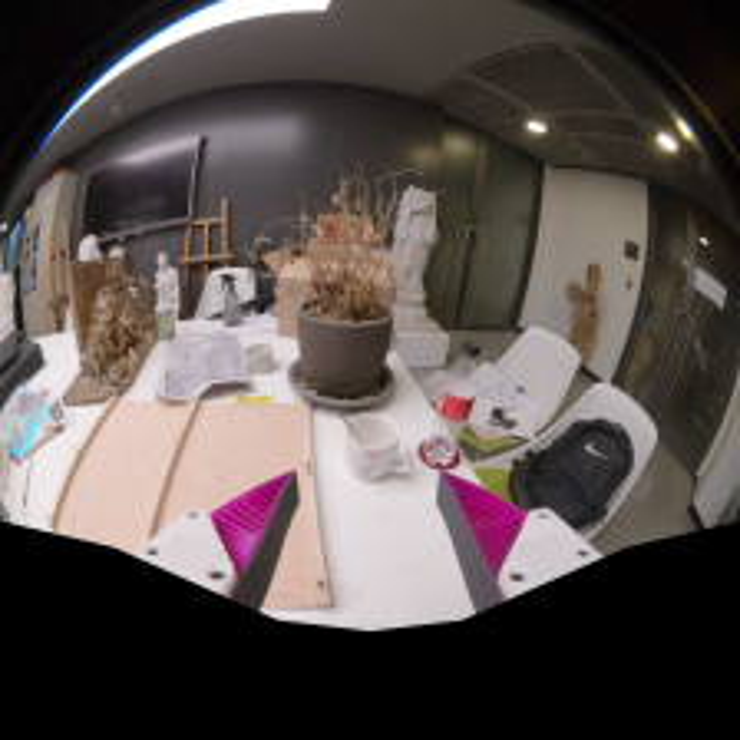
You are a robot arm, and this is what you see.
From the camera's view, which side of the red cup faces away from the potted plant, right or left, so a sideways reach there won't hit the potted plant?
Right.

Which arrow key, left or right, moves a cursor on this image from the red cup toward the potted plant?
Left.

